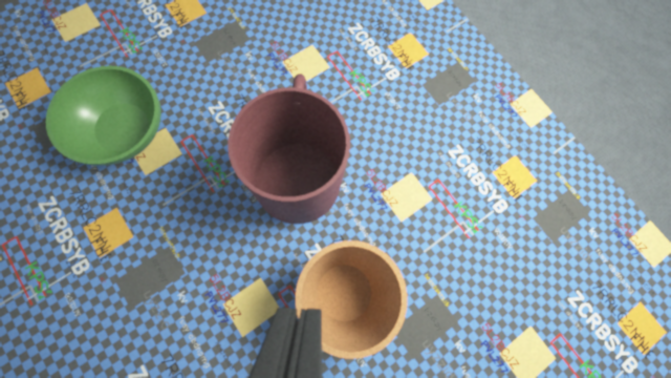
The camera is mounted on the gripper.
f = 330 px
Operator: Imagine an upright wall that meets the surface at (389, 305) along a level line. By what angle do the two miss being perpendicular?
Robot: Approximately 80 deg
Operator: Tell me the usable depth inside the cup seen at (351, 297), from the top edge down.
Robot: Approximately 7cm
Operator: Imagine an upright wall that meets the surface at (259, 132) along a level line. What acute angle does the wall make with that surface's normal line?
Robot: Approximately 90 deg
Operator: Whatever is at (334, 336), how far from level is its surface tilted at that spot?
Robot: Approximately 80 deg
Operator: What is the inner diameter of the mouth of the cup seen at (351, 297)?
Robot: Approximately 8cm
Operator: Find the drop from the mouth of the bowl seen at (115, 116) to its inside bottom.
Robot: Approximately 3cm
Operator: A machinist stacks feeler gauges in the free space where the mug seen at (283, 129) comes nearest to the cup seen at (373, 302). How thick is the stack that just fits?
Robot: Approximately 3cm
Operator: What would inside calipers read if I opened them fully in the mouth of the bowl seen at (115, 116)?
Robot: Approximately 10cm
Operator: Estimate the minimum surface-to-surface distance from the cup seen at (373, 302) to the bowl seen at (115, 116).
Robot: Approximately 20cm
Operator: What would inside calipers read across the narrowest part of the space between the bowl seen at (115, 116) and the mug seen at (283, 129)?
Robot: Approximately 10cm
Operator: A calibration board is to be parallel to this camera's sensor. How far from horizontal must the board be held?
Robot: Approximately 15 deg
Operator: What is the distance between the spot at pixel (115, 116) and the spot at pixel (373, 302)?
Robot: Approximately 33cm
